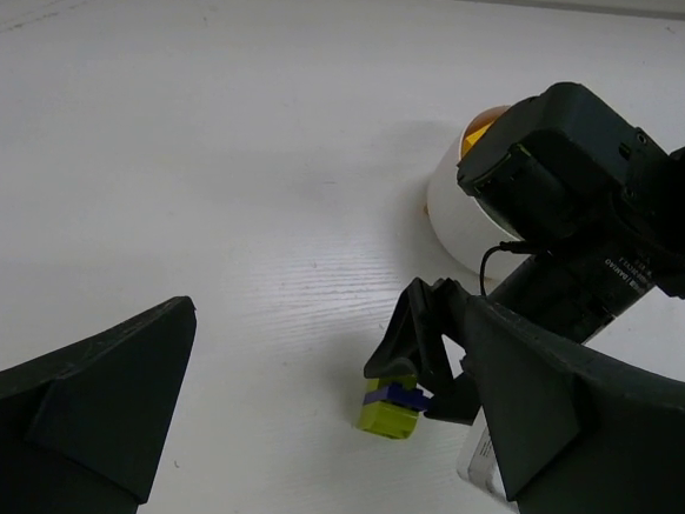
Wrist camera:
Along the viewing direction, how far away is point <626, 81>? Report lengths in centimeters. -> Around 62.4 centimeters
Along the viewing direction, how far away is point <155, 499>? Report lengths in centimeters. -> Around 31.9 centimeters
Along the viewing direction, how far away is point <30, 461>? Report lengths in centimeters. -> Around 7.4 centimeters
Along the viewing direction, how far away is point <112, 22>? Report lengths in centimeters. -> Around 46.5 centimeters
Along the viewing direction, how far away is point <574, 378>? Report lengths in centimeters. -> Around 8.0 centimeters
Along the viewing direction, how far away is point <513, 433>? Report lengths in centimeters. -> Around 10.8 centimeters
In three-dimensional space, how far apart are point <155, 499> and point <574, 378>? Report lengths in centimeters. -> Around 32.9 centimeters
